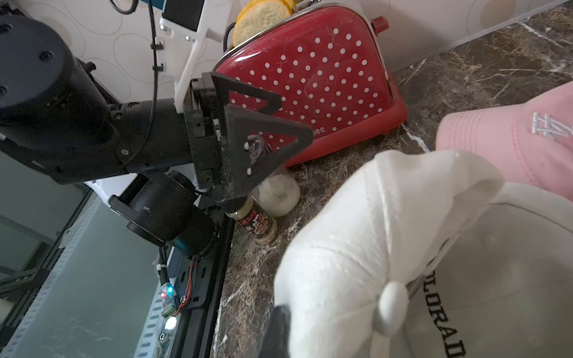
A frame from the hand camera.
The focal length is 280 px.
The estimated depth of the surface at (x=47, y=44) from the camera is 15 centimeters.
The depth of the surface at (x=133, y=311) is 46 centimeters.
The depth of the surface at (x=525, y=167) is 25 centimeters.
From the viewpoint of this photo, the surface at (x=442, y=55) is 45 centimeters away.
